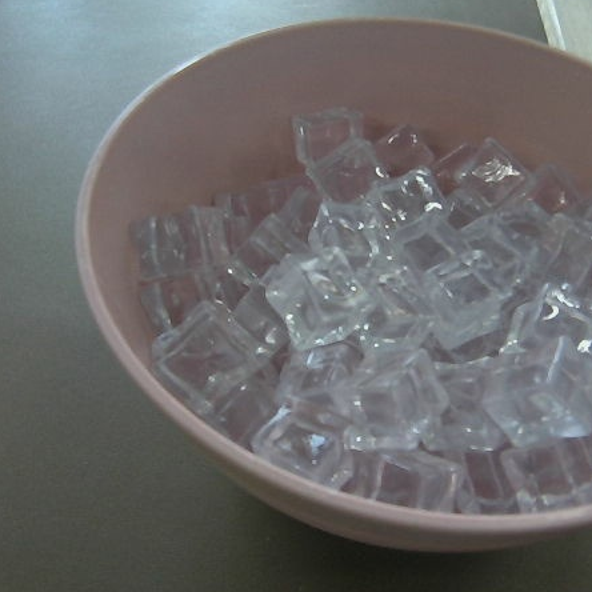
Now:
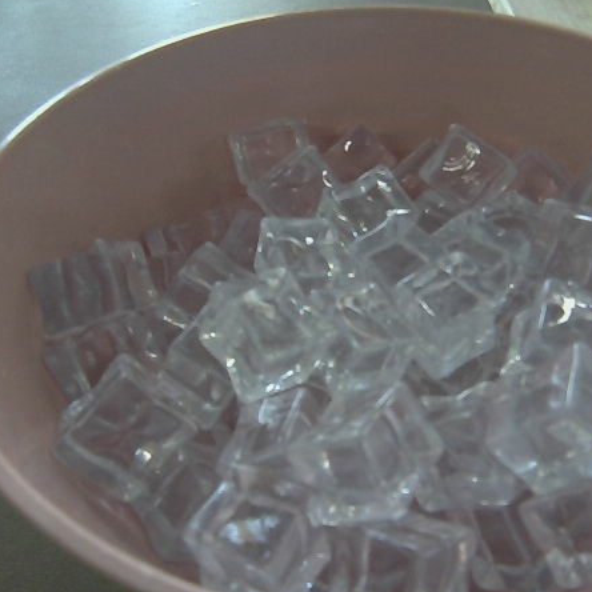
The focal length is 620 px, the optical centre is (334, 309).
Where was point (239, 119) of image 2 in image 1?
[303, 104]
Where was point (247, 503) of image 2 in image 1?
[294, 425]
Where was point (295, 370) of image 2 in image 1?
[338, 329]
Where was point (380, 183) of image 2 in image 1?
[419, 179]
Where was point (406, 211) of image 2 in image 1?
[438, 205]
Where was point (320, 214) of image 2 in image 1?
[367, 200]
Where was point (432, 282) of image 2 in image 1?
[454, 271]
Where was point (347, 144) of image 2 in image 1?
[392, 137]
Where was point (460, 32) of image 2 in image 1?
[505, 55]
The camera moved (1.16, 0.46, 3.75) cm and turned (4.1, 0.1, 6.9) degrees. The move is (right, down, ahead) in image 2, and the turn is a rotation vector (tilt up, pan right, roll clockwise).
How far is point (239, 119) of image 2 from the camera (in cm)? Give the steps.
Match in image 1: (303, 104)
Lens distortion: small
Corrected for the turn = (303, 104) rotated by (-4.1, -0.1, -6.9) degrees = (281, 157)
Shift in x = 281 - 239 = 42 px
Pixels from centre = 281 - 334 = -53 px
Depth = (focal length × move right - pixels from centre × move ahead) / shift = (620 × 1.16 - (-53) × 3.75) / 42 = (719.2 - (-198.75)) / 42 = 917.95 / 42 = 21.9 cm
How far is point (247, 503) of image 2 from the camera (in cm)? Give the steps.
Match in image 1: (294, 425)
Lens distortion: small
Corrected for the turn = (294, 425) rotated by (-4.1, -0.1, -6.9) degrees = (309, 476)
Shift in x = 309 - 247 = 62 px
Pixels from centre = 309 - 334 = -25 px
Depth = (focal length × move right - pixels from centre × move ahead) / shift = (620 × 1.16 - (-25) × 3.75) / 62 = (719.2 - (-93.75)) / 62 = 812.95 / 62 = 13.1 cm
